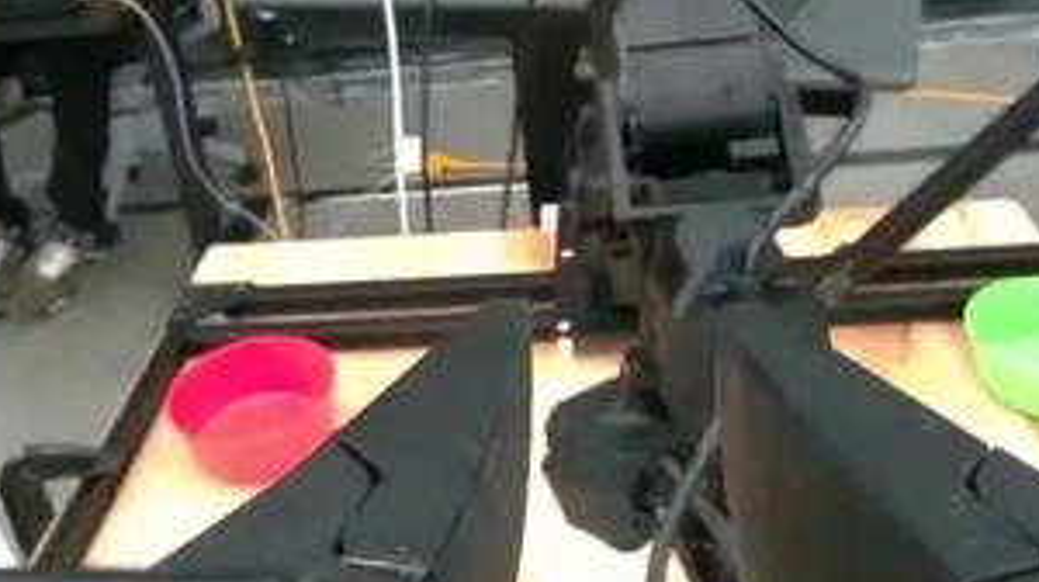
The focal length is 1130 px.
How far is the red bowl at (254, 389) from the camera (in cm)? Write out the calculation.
Real size ≈ 11.8 cm
Edges: (167, 410), (330, 410)
Apparent size = 330 - 167 = 163 px
Depth = focal length * real size / apparent size = 1130 * 11.8 / 163 = 81.8 cm
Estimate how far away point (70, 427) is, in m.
2.24
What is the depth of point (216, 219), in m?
2.51
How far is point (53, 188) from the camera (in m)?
2.67
